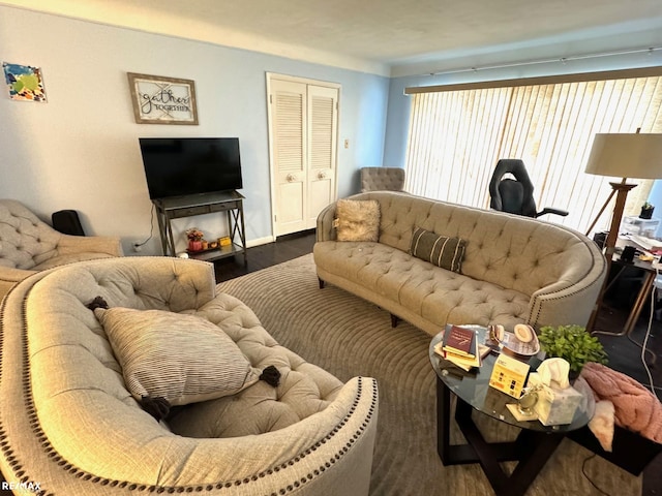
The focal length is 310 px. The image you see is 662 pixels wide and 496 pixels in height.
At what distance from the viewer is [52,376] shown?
74 centimetres

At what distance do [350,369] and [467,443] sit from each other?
0.74m

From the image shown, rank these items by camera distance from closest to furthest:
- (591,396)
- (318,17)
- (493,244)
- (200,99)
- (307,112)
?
1. (591,396)
2. (493,244)
3. (318,17)
4. (200,99)
5. (307,112)

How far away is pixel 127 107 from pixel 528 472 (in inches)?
146

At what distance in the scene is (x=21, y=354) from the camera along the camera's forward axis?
812 millimetres

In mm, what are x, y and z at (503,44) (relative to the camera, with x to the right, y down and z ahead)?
(1896, -2238, 3455)

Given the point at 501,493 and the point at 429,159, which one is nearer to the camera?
the point at 501,493

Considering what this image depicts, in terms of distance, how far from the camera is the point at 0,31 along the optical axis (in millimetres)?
2223

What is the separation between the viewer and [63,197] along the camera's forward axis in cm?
270

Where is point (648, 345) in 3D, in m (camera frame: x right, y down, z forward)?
(2.34, 0.72, 2.32)

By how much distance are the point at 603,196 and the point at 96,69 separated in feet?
16.2

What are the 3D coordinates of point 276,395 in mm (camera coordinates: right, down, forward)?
(-206, 560, 1192)

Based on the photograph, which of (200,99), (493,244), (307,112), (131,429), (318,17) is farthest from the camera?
(307,112)

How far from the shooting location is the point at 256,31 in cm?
317

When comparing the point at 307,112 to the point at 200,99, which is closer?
the point at 200,99

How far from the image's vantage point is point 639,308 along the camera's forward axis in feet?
7.42

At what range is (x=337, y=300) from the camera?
279 centimetres

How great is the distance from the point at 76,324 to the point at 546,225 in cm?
256

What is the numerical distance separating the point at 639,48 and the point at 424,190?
2625mm

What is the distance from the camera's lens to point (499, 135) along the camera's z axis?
12.9 feet

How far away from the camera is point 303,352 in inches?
84.3

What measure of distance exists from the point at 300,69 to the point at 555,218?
11.8 ft

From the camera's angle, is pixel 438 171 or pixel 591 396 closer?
pixel 591 396
